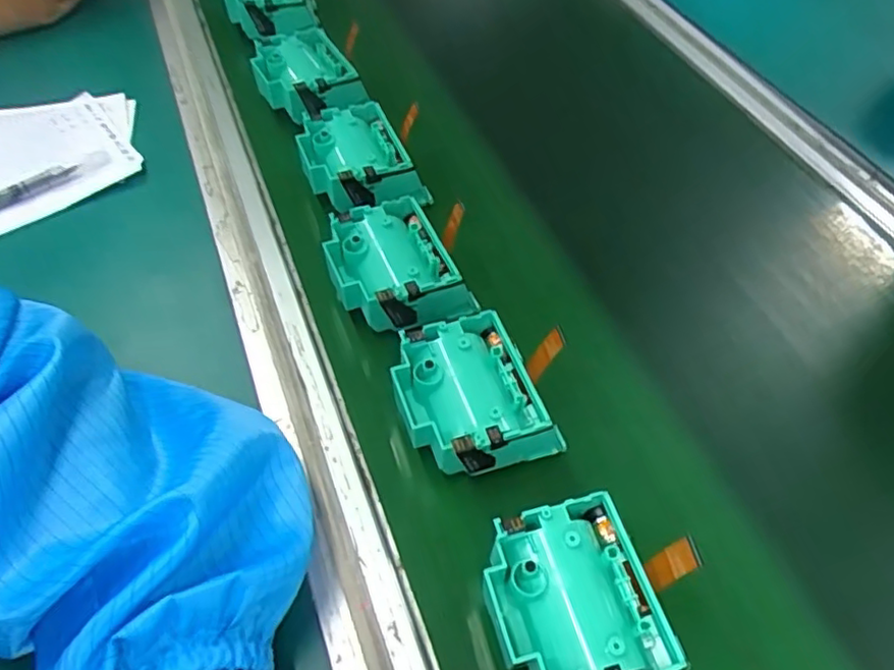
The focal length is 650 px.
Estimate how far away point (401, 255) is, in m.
0.373
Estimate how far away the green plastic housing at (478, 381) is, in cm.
34.0
